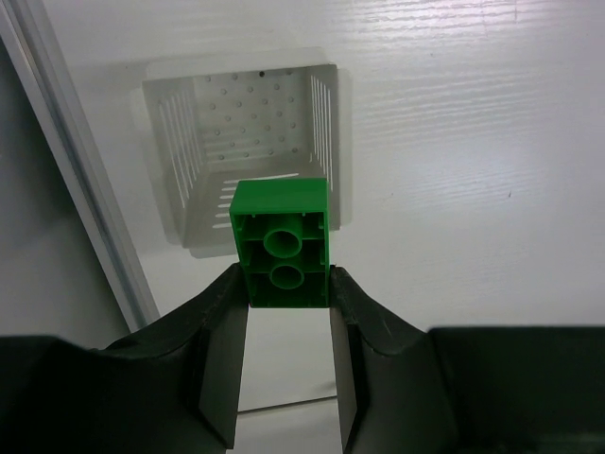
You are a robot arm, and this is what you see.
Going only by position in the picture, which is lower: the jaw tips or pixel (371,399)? Pixel (371,399) is lower in the picture.
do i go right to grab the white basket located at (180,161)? No
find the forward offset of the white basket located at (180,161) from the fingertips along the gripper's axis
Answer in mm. Looks like 61 mm.
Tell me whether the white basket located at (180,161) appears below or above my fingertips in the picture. In the picture, the white basket located at (180,161) is above the fingertips.
